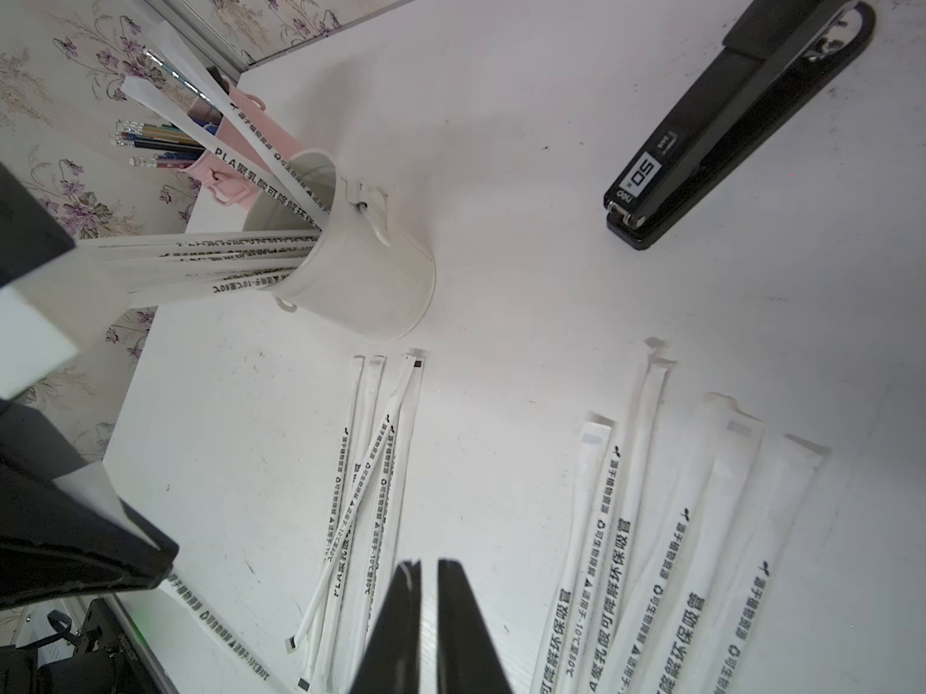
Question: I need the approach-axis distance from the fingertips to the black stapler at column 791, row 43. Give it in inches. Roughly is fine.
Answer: It's 6in.

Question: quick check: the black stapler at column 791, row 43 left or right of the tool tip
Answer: right

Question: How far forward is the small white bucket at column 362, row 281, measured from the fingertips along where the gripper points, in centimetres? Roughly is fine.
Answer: Roughly 20cm.

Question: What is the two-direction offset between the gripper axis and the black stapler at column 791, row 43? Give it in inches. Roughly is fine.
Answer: You'd move 7in right and 5in up.

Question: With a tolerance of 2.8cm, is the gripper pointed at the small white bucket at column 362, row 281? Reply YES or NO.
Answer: NO

